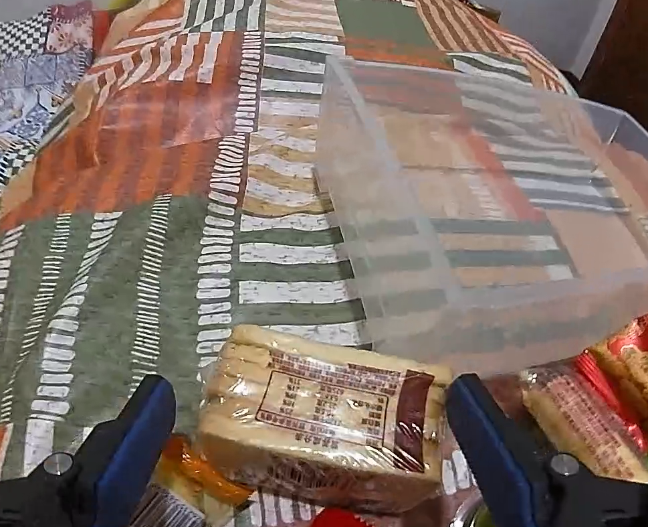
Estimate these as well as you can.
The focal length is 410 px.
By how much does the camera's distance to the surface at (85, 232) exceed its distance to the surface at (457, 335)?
78 mm
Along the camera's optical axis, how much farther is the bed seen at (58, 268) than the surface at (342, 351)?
67 mm
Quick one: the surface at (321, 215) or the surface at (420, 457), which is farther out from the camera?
The surface at (321, 215)
